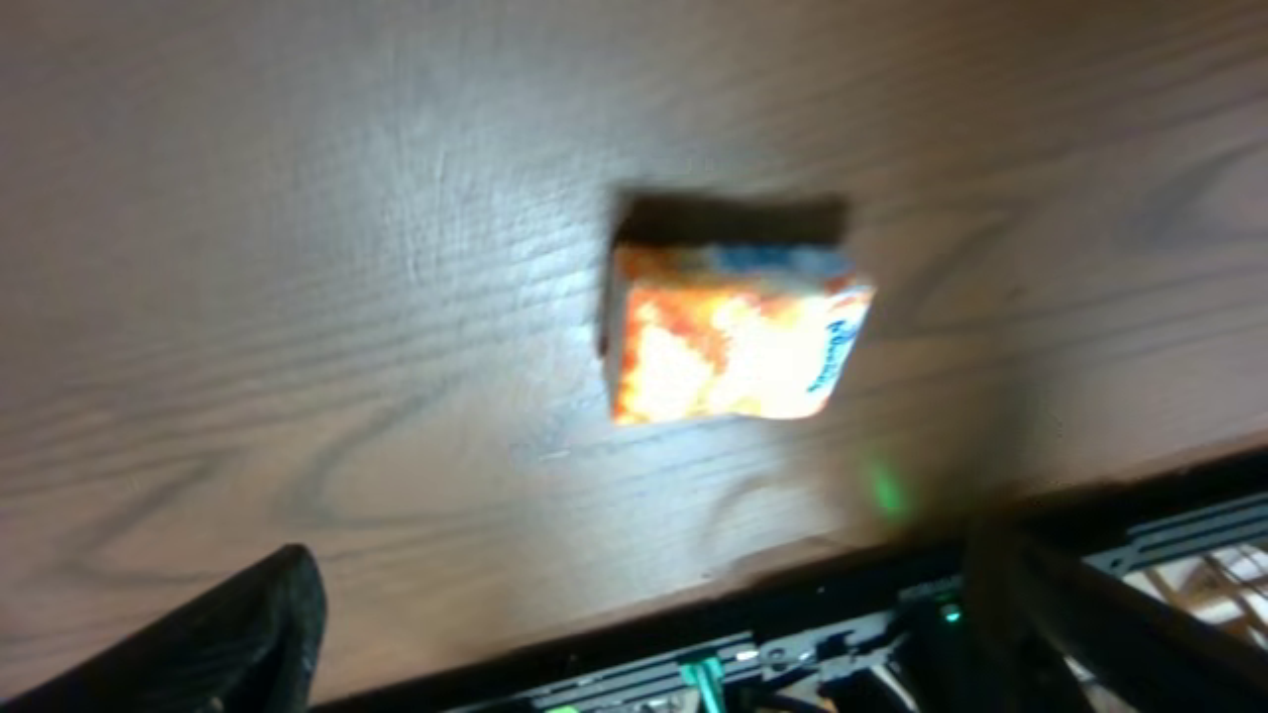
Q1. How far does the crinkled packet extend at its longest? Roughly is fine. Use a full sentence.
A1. Measured along its longest side, the crinkled packet is about 77 mm.

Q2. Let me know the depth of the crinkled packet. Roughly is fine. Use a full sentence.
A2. The distance between the lens and the crinkled packet is 187 mm.

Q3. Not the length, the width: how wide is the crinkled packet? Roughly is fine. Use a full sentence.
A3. Side to side, the width of the crinkled packet is about 53 mm.

